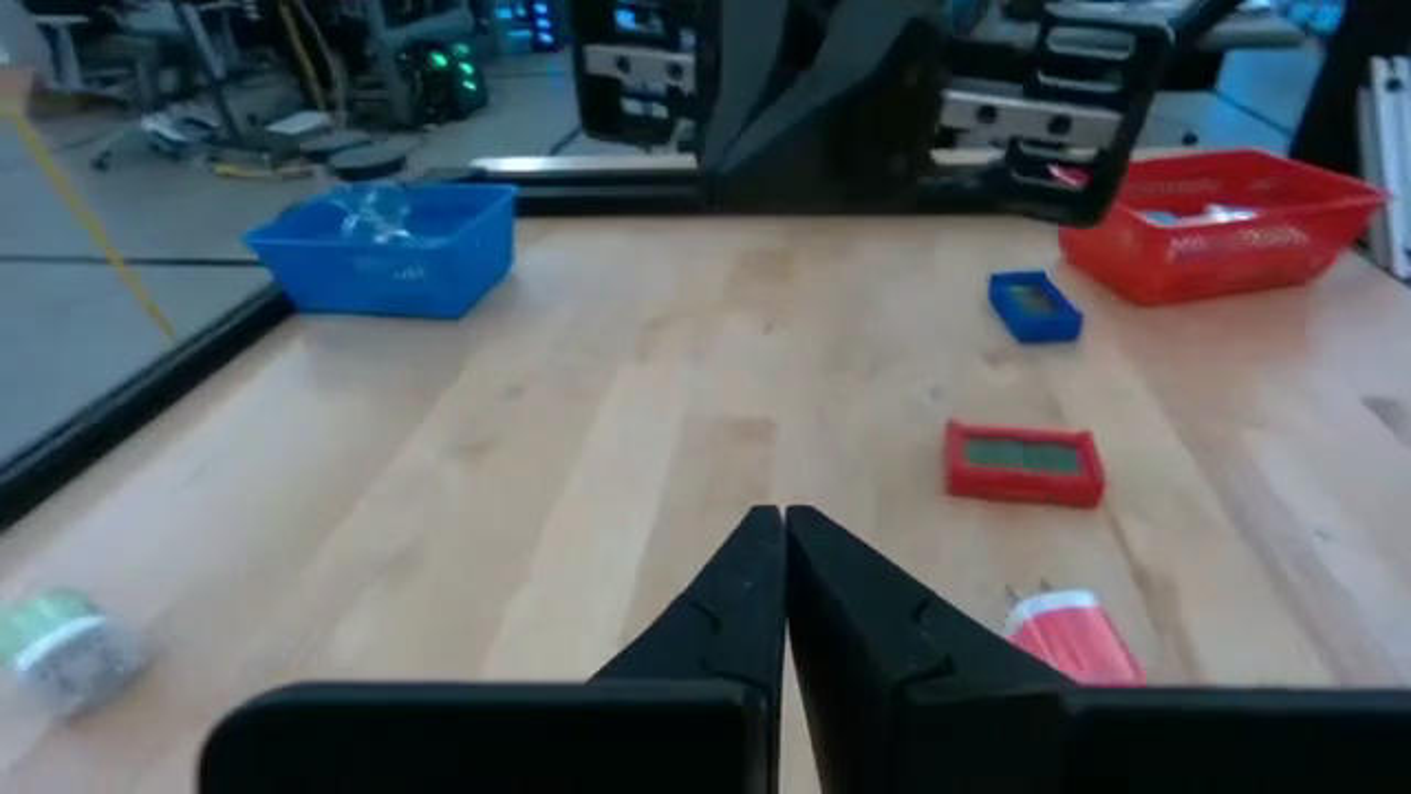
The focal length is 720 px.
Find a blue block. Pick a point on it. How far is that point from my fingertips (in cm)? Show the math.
Where the fingertips would meet: pixel (777, 529), depth ≈ 11.0 cm
Blue block: pixel (1032, 307), depth ≈ 41.3 cm
Forward = object depth - fingertip depth = 41.3 - 11.0 = 30.3 cm
Right of the fingertips ≈ 17.6 cm
Down from the fingertips ≈ -7.6 cm
Straight-line distance = √(forward² + right² + down²) = √(30.3² + 17.6² + (-7.6)²) = 35.9 cm
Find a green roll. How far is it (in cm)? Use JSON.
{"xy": [65, 640], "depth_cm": 23.5}
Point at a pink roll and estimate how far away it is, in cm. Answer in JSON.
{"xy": [1068, 636], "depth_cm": 21.4}
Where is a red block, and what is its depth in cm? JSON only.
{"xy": [1021, 462], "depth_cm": 30.4}
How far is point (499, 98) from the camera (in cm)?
471.5
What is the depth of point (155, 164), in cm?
391.5
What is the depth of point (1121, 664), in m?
0.20
